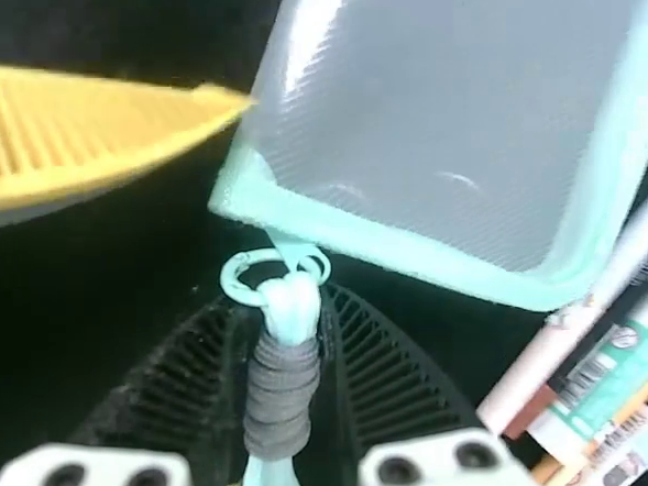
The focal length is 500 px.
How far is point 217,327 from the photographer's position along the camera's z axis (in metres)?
0.108

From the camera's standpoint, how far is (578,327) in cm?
19.2

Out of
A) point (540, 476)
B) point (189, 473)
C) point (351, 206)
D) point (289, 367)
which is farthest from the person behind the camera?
point (540, 476)

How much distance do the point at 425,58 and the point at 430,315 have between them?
94 mm

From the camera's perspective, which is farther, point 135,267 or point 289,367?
point 135,267

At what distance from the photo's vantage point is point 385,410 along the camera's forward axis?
0.090m

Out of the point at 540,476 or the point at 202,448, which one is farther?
the point at 540,476

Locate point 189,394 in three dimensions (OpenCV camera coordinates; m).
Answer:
(-0.024, 0.027, 0.092)

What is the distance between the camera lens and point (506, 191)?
0.178 metres

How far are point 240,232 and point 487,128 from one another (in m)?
0.095

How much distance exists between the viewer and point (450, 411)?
8.8 centimetres

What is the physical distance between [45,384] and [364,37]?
6.51 inches

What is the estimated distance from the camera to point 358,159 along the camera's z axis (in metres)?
0.163

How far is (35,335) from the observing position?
0.179m

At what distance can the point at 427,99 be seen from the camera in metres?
0.171

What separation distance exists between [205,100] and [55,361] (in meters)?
0.116

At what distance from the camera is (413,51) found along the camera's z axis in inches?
6.57

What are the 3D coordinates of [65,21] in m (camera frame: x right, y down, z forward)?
(-0.083, -0.071, 0.160)

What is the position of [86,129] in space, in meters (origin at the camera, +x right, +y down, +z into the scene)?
(-0.046, -0.022, 0.097)

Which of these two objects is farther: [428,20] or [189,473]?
[428,20]

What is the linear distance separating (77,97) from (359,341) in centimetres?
7.6

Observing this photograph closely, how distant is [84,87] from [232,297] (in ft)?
0.178

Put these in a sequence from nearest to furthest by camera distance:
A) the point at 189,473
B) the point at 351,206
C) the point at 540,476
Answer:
the point at 189,473 → the point at 351,206 → the point at 540,476
